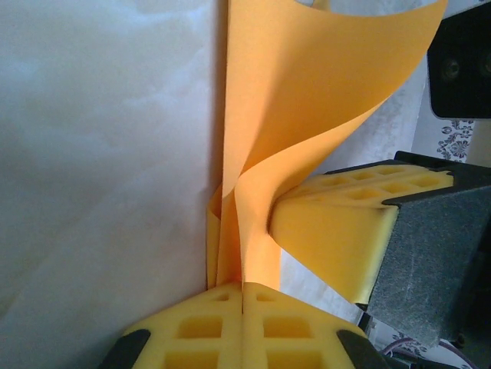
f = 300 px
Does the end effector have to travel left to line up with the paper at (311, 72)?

Nope

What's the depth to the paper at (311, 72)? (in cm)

Approximately 9.6 centimetres

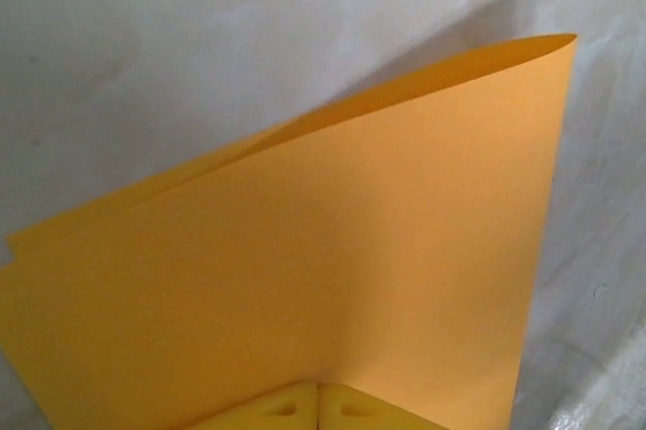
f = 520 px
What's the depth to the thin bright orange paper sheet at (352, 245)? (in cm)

Approximately 7.9 centimetres

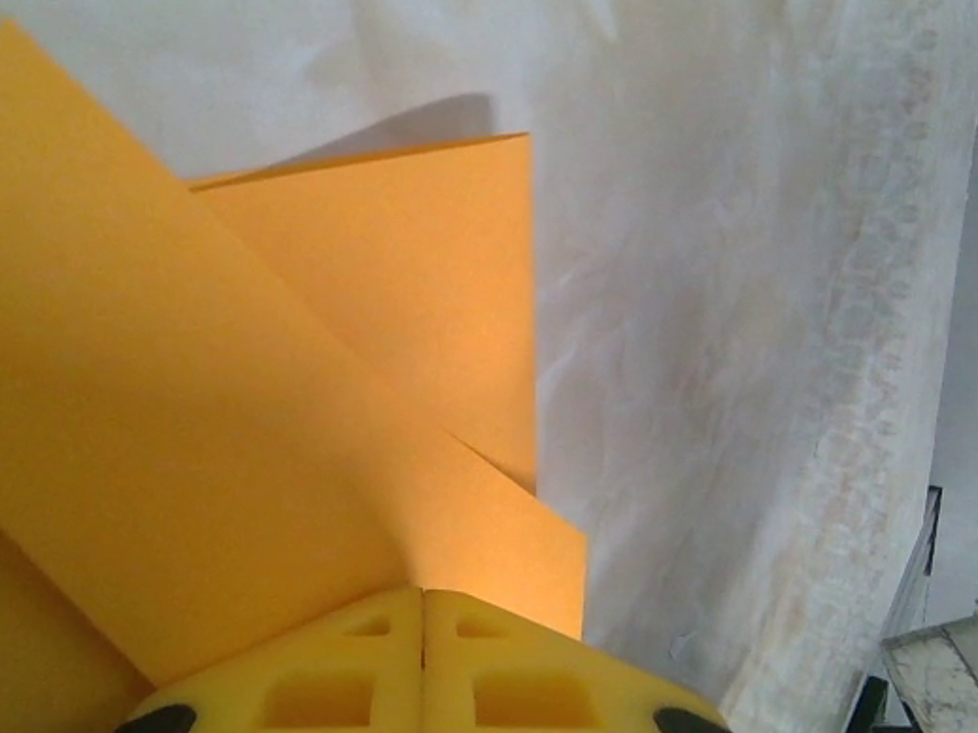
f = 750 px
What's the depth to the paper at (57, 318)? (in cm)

Approximately 5.7 centimetres

